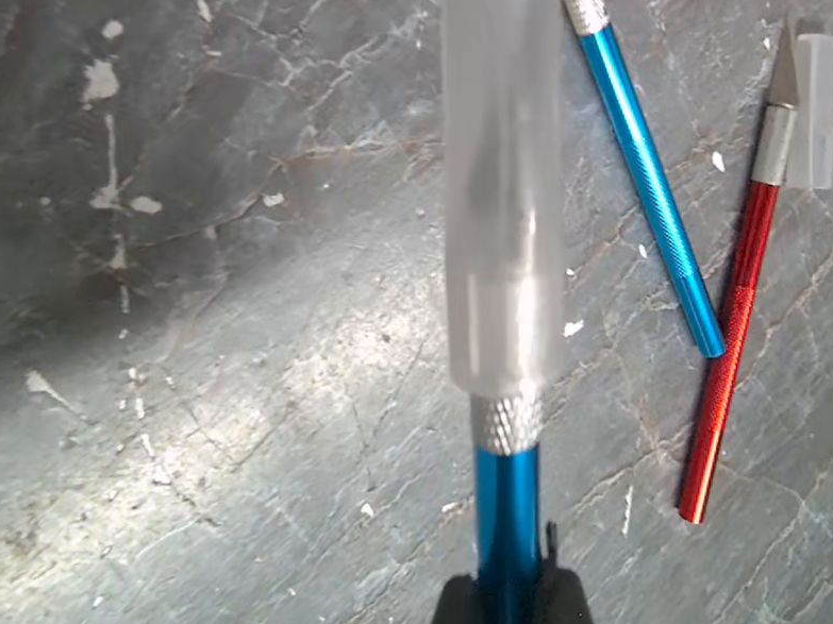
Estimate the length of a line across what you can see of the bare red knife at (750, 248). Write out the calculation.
Real size ≈ 12.6 cm
Opposite edges: (692, 523), (793, 52)
Size in pixels = √((793 − 692)² + (523 − 52)²) = 482 px
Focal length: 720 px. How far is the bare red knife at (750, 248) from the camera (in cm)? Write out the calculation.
Distance = focal length × real size ÷ size in pixels = 720 × 12.6 ÷ 482 = 18.8 cm
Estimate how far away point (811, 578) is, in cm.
25.9
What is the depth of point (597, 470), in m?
0.19
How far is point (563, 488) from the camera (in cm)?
18.4
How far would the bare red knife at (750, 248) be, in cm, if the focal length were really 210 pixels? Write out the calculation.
Distance = focal length × real size ÷ size in pixels = 210 × 12.6 ÷ 482 = 5.5 cm
